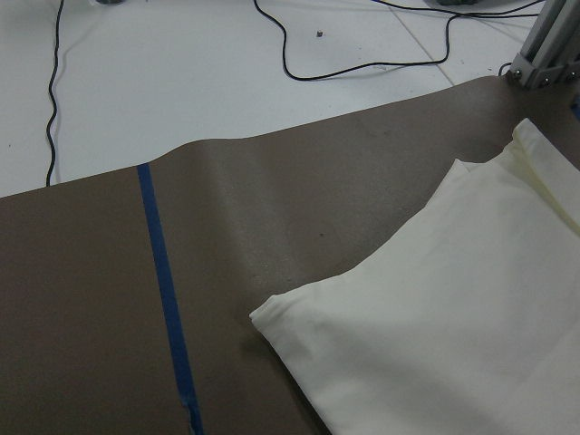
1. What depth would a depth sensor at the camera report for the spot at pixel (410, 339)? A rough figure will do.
It's 281 mm away.
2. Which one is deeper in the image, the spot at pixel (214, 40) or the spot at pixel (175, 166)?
That would be the spot at pixel (214, 40).
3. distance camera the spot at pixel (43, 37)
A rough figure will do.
Maybe 633 mm.
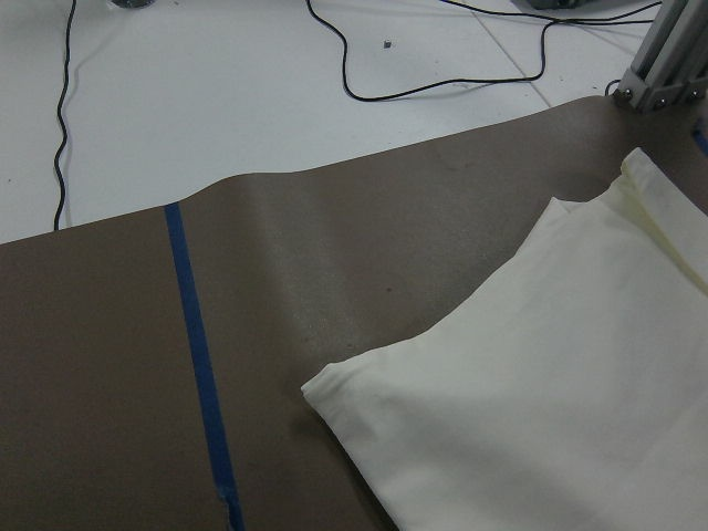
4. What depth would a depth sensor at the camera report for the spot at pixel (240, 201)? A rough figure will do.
It's 364 mm away.
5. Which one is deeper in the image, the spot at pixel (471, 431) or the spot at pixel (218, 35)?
That would be the spot at pixel (218, 35).
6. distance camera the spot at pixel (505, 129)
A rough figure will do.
Maybe 407 mm.
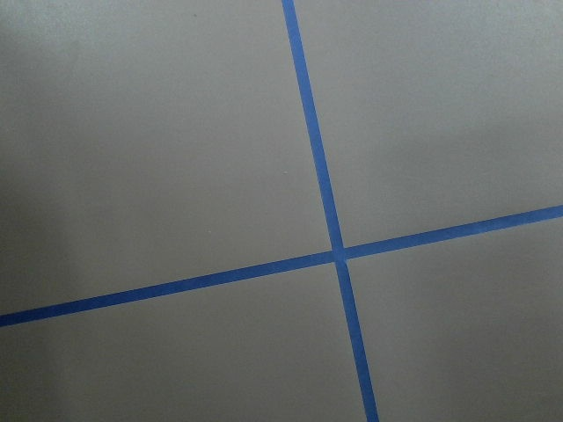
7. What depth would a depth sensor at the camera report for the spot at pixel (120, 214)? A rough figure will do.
It's 355 mm away.
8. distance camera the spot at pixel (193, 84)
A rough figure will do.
Maybe 356 mm.
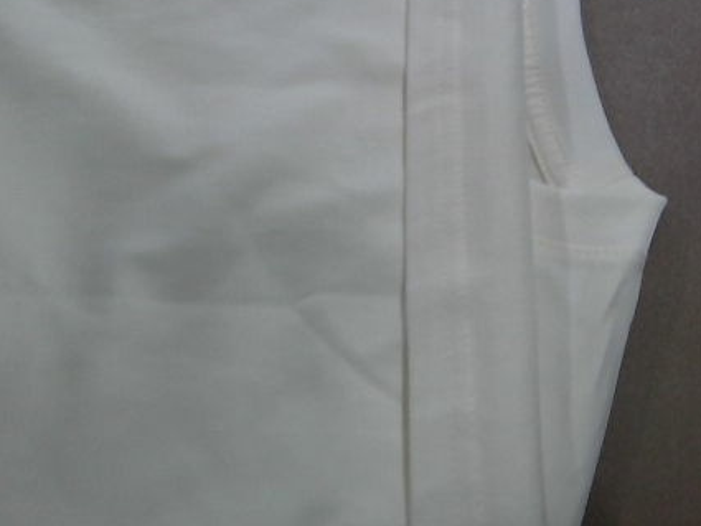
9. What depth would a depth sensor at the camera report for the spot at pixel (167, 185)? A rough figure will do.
It's 270 mm away.
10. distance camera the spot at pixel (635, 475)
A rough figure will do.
Maybe 219 mm.
